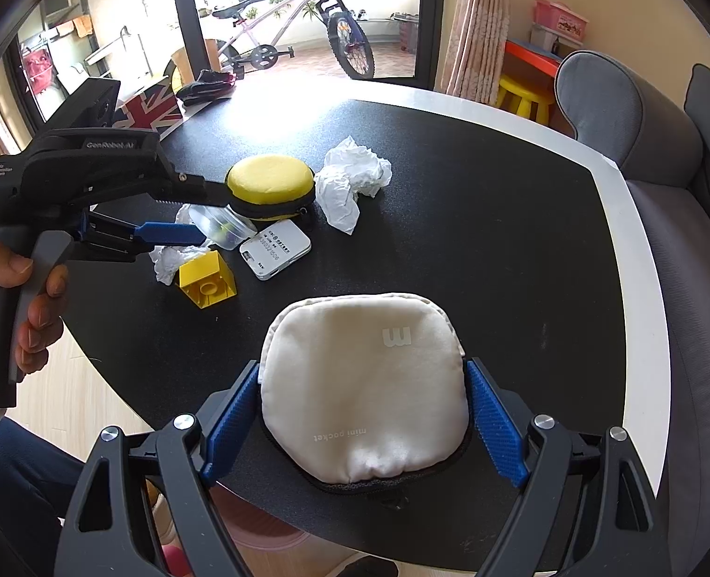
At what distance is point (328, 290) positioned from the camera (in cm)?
19.2

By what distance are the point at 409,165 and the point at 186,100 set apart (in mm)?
474

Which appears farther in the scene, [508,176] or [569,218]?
[508,176]

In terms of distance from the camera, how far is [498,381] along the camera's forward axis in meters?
0.15

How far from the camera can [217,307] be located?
0.621 feet

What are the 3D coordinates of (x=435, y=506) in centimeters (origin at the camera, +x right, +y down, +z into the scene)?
(4.4, 11.9, 12.0)

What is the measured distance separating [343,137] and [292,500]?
0.33m

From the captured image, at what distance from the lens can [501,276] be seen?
0.19m

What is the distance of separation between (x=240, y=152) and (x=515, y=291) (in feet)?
1.04

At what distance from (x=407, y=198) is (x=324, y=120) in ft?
0.58

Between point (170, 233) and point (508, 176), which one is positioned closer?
point (170, 233)

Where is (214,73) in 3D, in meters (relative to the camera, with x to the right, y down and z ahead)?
(-0.302, -0.454, 0.429)

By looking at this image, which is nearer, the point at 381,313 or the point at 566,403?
the point at 381,313

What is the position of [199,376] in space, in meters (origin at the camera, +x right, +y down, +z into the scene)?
(-0.103, 0.057, 0.164)

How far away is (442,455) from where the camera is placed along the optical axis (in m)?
0.09

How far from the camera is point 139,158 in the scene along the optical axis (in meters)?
0.10

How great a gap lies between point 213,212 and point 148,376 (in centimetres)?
13.1

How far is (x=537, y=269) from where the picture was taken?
19.4cm

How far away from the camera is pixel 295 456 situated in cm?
8.9

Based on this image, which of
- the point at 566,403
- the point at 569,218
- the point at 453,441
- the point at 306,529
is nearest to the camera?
the point at 453,441

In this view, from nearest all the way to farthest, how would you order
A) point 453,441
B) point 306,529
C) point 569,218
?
1. point 453,441
2. point 306,529
3. point 569,218

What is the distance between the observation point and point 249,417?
0.310 feet

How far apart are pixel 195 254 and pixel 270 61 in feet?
4.97
